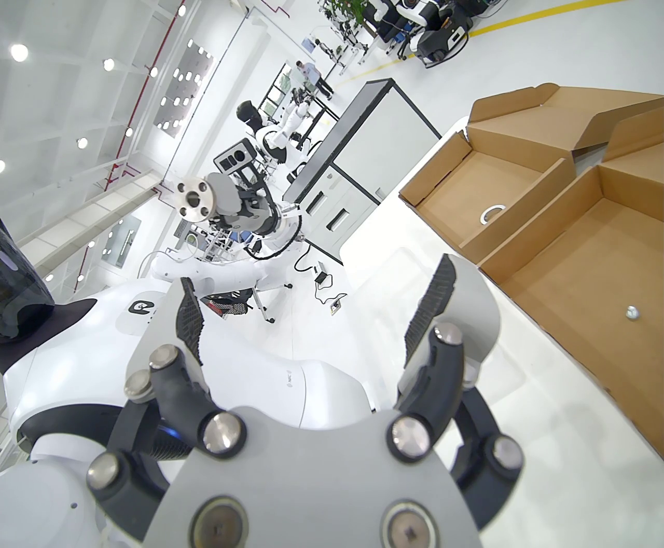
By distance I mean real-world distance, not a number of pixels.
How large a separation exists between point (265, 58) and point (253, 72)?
373mm

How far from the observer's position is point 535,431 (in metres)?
0.289

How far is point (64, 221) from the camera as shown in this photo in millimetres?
4497

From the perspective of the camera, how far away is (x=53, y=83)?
3496 mm

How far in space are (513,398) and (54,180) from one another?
6.759 meters

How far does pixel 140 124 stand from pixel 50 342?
7.020 m

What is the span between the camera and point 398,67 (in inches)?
143.72

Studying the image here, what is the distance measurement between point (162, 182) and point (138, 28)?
2.990 meters

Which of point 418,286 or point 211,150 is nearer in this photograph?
point 418,286

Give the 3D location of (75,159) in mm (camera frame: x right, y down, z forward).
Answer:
(-4658, -2064, 4568)

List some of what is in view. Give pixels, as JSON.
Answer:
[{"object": "white ring", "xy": [492, 213]}]

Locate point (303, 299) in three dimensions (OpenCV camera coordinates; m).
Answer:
(-0.196, 0.397, 2.973)

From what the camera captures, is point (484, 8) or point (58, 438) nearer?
point (58, 438)

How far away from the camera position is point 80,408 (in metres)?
0.279

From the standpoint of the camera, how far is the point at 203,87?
204.64 inches

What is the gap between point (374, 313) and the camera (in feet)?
2.091

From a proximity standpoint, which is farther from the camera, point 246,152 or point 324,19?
point 324,19

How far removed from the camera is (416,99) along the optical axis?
9.067ft
